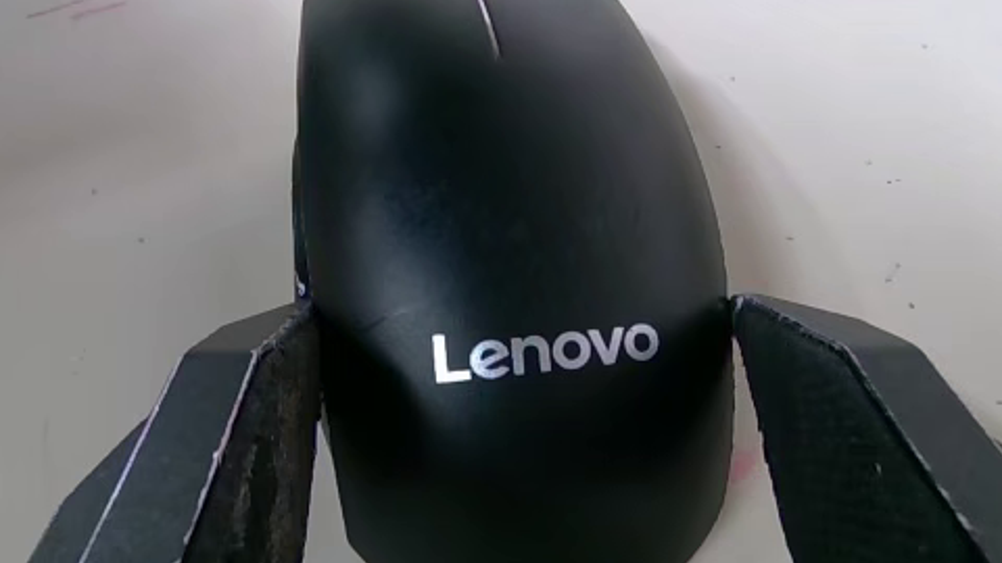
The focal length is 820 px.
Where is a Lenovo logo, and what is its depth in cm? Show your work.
Pixel: (527, 353)
Opposite edges: (433, 359), (658, 347)
Span in pixels = √((658 − 433)² + (359 − 347)²) = 225 px
Actual span ≈ 2.5 cm
Distance from the camera = focal length × actual span ÷ span in pixels = 820 × 2.5 ÷ 225 = 9.1 cm
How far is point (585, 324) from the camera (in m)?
0.091
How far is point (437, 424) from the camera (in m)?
0.090
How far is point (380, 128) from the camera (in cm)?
10.8
